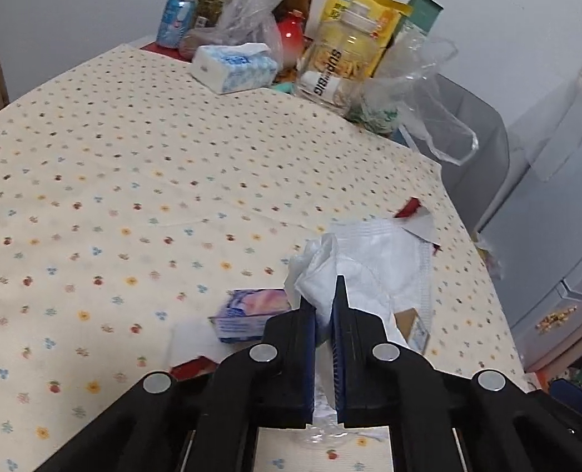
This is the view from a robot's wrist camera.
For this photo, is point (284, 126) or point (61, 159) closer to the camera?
Point (61, 159)
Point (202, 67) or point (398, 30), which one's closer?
Point (202, 67)
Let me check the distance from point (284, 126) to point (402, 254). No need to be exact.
34 cm
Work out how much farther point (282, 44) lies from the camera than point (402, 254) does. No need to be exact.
42 cm
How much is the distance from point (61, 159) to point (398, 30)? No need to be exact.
95 cm
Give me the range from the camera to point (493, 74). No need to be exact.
95 cm
